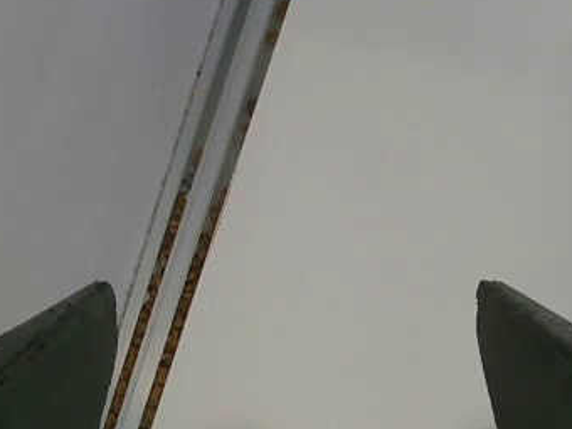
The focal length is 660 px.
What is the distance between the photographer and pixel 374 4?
0.318 meters

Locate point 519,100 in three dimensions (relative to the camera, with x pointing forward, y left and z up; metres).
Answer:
(0.290, -0.104, 0.051)

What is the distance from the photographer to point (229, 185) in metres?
0.354

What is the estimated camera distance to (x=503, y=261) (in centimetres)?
29.0

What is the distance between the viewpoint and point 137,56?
349 mm

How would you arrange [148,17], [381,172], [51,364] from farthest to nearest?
[148,17]
[381,172]
[51,364]

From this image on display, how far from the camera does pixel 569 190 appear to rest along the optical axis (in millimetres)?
280

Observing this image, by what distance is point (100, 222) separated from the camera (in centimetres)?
37.0

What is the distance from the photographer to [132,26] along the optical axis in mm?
337

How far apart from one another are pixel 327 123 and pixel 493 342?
0.207m

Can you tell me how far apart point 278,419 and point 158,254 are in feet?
0.401

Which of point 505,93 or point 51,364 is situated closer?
point 51,364

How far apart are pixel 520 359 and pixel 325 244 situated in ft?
0.678

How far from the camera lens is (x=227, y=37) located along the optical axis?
1.228 feet

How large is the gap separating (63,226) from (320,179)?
137mm

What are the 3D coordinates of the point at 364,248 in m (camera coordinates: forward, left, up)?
(0.315, -0.038, -0.016)

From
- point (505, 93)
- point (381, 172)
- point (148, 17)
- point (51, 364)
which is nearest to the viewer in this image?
point (51, 364)

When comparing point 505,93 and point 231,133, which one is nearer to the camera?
point 505,93

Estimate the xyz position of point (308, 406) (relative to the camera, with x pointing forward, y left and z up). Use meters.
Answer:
(0.323, -0.011, -0.095)

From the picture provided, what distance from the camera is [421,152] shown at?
306 mm

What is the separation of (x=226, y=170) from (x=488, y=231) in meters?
0.143

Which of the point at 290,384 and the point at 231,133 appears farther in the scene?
the point at 231,133

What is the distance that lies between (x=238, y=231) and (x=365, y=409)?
0.362 feet
